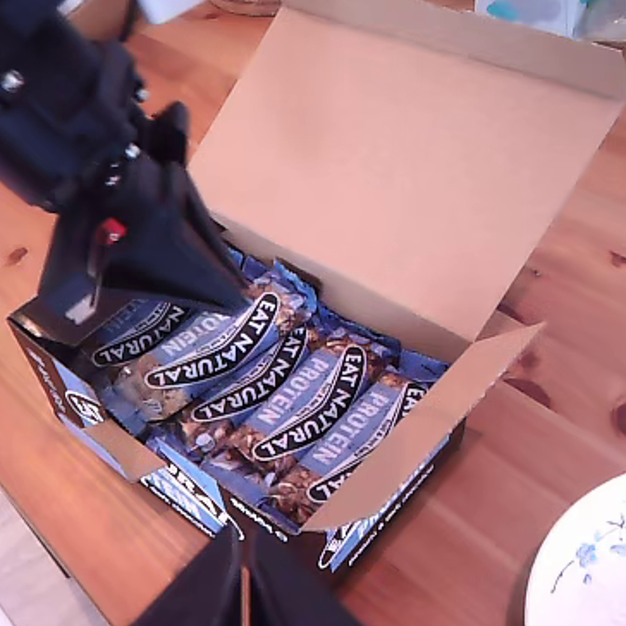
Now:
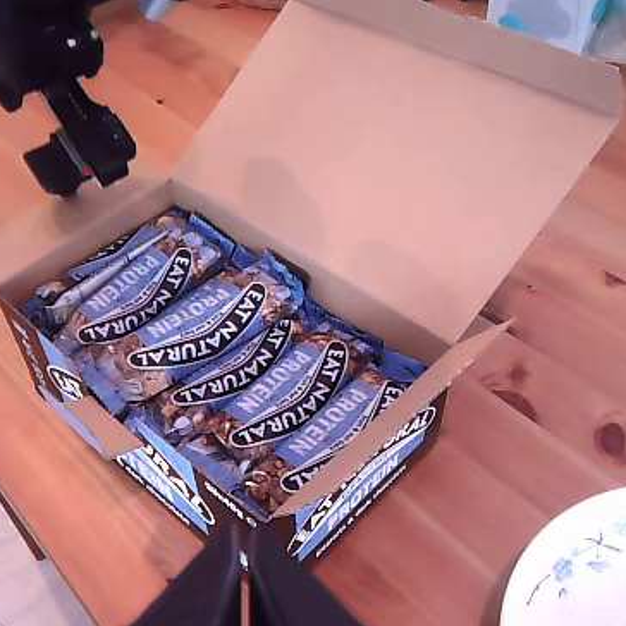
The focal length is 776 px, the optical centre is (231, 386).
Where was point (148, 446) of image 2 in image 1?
[171, 465]
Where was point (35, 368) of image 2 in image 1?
[53, 395]
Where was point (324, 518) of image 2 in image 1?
[354, 526]
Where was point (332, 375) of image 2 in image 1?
[352, 381]
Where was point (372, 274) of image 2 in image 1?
[384, 276]
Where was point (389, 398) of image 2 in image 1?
[411, 400]
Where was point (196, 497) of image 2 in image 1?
[224, 514]
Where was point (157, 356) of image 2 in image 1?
[174, 375]
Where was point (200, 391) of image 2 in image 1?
[219, 406]
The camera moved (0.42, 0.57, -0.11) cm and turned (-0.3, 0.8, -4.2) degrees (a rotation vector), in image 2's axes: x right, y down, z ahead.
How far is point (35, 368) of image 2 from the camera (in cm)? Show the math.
Same point in image 1: (53, 395)
Lens distortion: small
Corrected for the turn = (53, 395) rotated by (0.3, -0.8, 4.2) degrees = (42, 377)
Disparity in y = 377 - 368 = 9 px, too small to triangulate
Depth by eye ~ 49.5 cm
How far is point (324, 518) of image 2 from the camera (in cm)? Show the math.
Same point in image 1: (354, 526)
Lens distortion: small
Corrected for the turn = (354, 526) rotated by (0.3, -0.8, 4.2) degrees = (332, 530)
Disparity in y = 530 - 518 = 12 px
Pixels from centre = 530 - 386 = 144 px
Depth = (focal length * move down - pixels from centre * move ahead) / disparity = (776 * 0.57 - 144 * (-0.11)) / 12 = (442.32 - (-15.84)) / 12 = 458.16 / 12 = 38.2 cm
